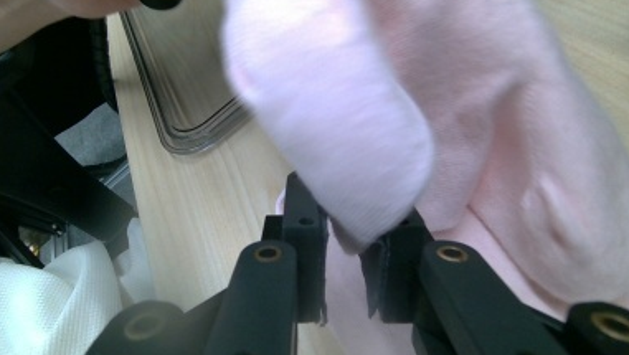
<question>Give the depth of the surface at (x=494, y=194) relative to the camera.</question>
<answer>11.7 centimetres</answer>
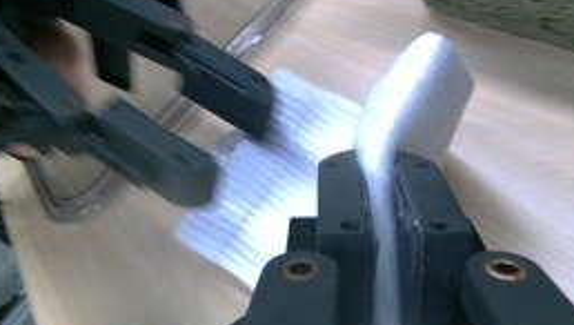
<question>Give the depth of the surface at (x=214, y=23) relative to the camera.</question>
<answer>30.9 centimetres</answer>
